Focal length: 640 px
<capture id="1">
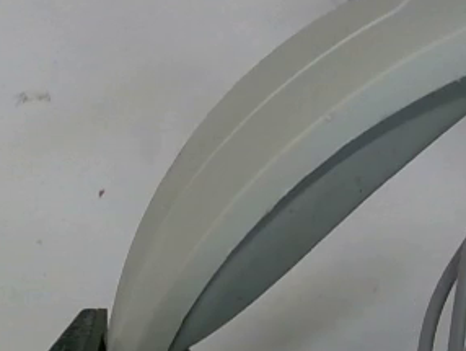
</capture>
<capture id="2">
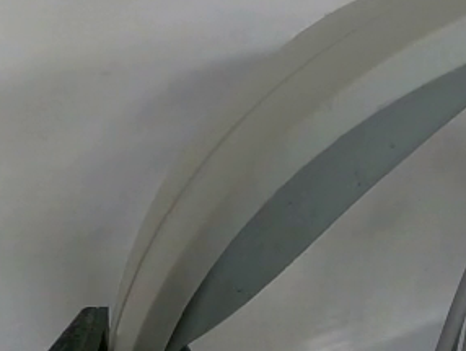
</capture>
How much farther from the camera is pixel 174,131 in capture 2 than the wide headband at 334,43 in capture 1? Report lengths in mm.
134 mm
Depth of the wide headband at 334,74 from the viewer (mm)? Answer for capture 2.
99 mm
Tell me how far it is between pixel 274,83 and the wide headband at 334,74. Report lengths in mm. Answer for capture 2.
11 mm
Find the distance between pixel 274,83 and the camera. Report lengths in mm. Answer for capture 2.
106 mm
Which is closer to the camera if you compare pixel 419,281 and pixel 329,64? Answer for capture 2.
pixel 329,64
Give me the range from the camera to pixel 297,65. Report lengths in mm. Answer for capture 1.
103 mm
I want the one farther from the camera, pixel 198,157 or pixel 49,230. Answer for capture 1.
pixel 49,230
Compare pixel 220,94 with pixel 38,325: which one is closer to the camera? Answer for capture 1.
pixel 38,325
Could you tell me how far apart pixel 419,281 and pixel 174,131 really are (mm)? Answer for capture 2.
128 mm
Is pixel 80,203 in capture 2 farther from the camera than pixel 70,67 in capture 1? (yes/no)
no
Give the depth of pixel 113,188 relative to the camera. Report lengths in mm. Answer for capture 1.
457 mm
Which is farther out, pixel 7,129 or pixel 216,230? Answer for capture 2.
pixel 7,129
